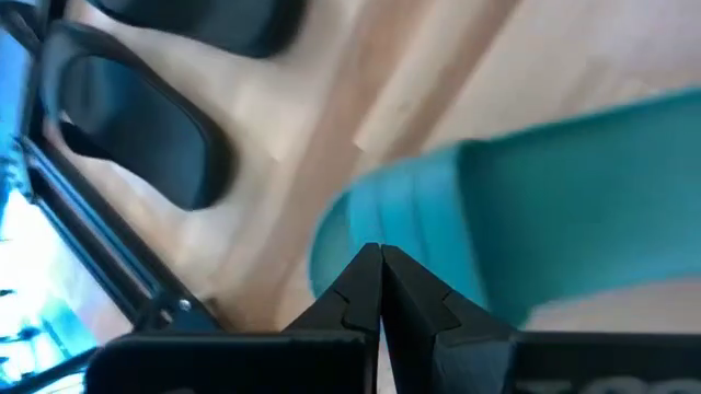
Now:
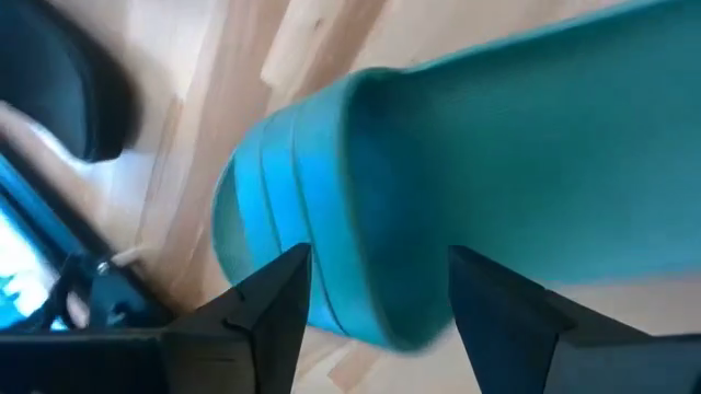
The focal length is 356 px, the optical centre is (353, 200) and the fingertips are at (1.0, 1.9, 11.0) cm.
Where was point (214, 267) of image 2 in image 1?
[299, 296]
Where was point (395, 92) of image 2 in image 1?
[482, 155]
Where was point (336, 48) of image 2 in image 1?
[417, 123]
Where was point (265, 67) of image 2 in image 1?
[357, 135]
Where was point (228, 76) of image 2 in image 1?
[323, 141]
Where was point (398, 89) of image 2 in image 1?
[484, 153]
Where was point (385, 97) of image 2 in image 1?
[476, 159]
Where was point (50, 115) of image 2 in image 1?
[157, 171]
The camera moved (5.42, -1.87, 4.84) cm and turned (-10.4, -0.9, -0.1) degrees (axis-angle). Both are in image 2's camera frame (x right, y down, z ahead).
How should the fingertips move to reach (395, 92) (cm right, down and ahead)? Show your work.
In image 1: (482, 155)
Lens distortion: small
With the camera's turn undone = (482, 155) rotated by (10.4, 0.9, 0.1) degrees = (494, 87)
Parallax in x = 494 - 395 = 99 px
Pixels from centre = 494 - 353 = 141 px
Depth = (focal length * move right - pixels from centre * move ahead) / parallax = (356 * 5.42 - 141 * 4.84) / 99 = (1929.52 - 682.44) / 99 = 1247.08 / 99 = 12.6 cm
Right of the camera = (x - centre x) * depth / focal length = (395 - 353) * 12.6 / 356 = 1.5 cm
Down from the camera = (y - centre y) * depth / focal length = (92 - 200) * 12.6 / 356 = -3.8 cm
Offset = (right, down, depth) - fingertips = (1.5, -3.8, 12.6) - (1.0, 1.9, 11.0) = (0.5, -5.7, 1.6) cm
Would the fingertips close on that exact spot? no
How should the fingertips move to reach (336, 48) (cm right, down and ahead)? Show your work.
In image 1: (417, 123)
Lens distortion: small
With the camera's turn undone = (417, 123) rotated by (10.4, 0.9, 0.1) degrees = (427, 52)
Parallax in x = 427 - 336 = 91 px
Pixels from centre = 427 - 353 = 74 px
Depth = (focal length * move right - pixels from centre * move ahead) / parallax = (356 * 5.42 - 74 * 4.84) / 91 = (1929.52 - 358.16) / 91 = 1571.36 / 91 = 17.3 cm
Right of the camera = (x - centre x) * depth / focal length = (336 - 353) * 17.3 / 356 = -0.8 cm
Down from the camera = (y - centre y) * depth / focal length = (48 - 200) * 17.3 / 356 = -7.4 cm
Offset = (right, down, depth) - fingertips = (-0.8, -7.4, 17.3) - (1.0, 1.9, 11.0) = (-1.8, -9.3, 6.3) cm
Would the fingertips close on that exact spot? no
